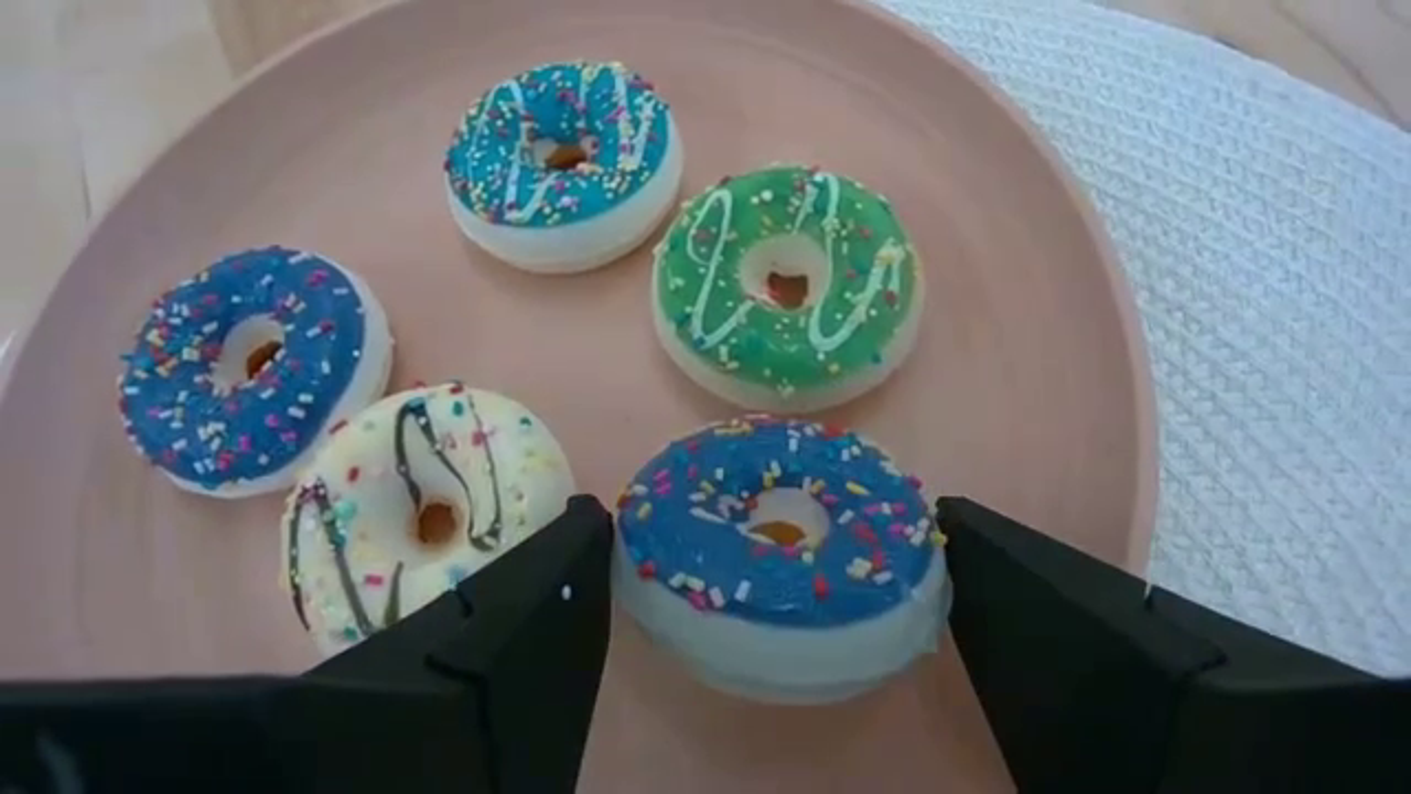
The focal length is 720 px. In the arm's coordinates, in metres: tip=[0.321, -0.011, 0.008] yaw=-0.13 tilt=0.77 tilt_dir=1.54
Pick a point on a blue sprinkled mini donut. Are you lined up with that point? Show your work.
Blue sprinkled mini donut: at (777, 554)
Where the gripper would land if lowered straight down: (769, 526)
Gap right in the image ~ 0.001 m
Gap up in the image ~ -0.007 m
Image right, in the arm's axes = (cos(yaw), sin(yaw)) = (cos(-0.13), sin(-0.13)) = (0.992, -0.130)
Image up, in the arm's axes = (-sin(yaw), cos(yaw)) = (0.130, 0.992)
Move = gap right * image right + gap up * image up = 0.001 * (0.992, -0.130) + (-0.007) * (0.130, 0.992) = (0.000, -0.007) m
Target = tip + move = (0.321, -0.011) + (0.000, -0.007) = (0.321, -0.018) m
Distance to move = sqrt(0.000**2 + (-0.007)**2) = 0.007 m
Lined up (within 0.02 m)? 0.007 < 0.02, so yes
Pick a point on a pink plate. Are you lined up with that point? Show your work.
Pink plate: at (1037, 290)
Where the gripper would land if lowered straight down: (769, 526)
Gap right in the image ~ 0.048 m
Gap up in the image ~ 0.042 m
Image right, in the arm's axes = (cos(yaw), sin(yaw)) = (cos(-0.13), sin(-0.13)) = (0.992, -0.130)
Image up, in the arm's axes = (-sin(yaw), cos(yaw)) = (0.130, 0.992)
Move = gap right * image right + gap up * image up = 0.048 * (0.992, -0.130) + 0.042 * (0.130, 0.992) = (0.053, 0.035) m
Target = tip + move = (0.321, -0.011) + (0.053, 0.035) = (0.374, 0.024) m
Distance to move = sqrt(0.053**2 + 0.035**2) = 0.064 m
Lined up (within 0.02 m)? 0.064 >= 0.02, so no
